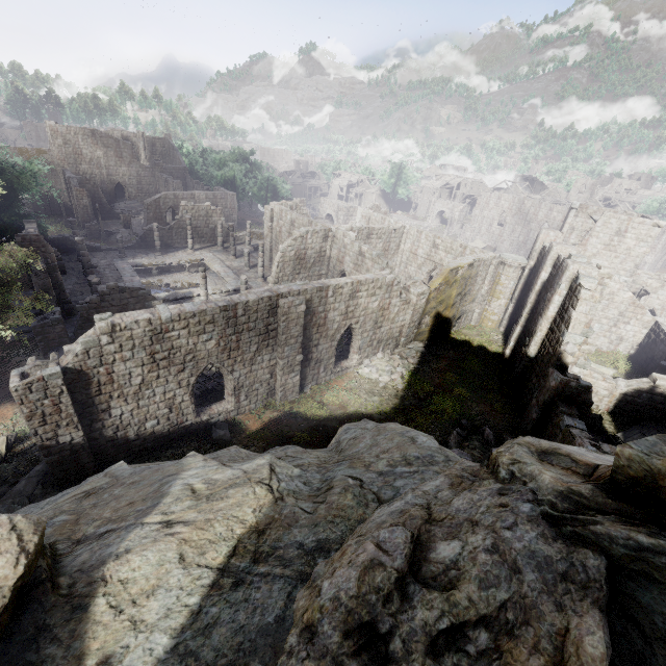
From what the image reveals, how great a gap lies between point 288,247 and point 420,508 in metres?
24.8

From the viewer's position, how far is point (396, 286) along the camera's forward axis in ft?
67.5

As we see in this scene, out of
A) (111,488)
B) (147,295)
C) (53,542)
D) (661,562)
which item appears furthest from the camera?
(147,295)

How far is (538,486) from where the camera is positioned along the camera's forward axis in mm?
2848

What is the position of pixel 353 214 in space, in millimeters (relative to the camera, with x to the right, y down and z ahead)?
(3313, -19286, 54375)

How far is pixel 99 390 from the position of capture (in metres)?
12.3

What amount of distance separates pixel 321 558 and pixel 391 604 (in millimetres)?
1817

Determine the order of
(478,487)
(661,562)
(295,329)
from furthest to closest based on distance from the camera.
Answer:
(295,329), (478,487), (661,562)

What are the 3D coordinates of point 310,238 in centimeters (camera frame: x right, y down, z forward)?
(-180, -758, 2680)

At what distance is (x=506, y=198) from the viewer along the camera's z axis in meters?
62.8

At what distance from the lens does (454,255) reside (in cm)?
2991

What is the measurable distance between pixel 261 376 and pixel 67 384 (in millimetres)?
7934

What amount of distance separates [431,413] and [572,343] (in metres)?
7.74

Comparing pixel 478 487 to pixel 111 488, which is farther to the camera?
pixel 111 488

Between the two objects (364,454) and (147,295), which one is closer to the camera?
(364,454)

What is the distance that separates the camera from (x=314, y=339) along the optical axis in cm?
1836

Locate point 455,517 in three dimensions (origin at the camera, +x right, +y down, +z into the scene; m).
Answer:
(1.03, 1.56, 2.82)

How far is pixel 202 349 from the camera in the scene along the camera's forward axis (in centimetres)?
1423

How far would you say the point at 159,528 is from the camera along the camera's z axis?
3820mm

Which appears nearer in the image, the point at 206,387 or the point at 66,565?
the point at 66,565

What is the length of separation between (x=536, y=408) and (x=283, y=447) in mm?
14455

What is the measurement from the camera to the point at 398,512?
9.80 feet

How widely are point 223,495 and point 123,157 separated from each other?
7189 cm
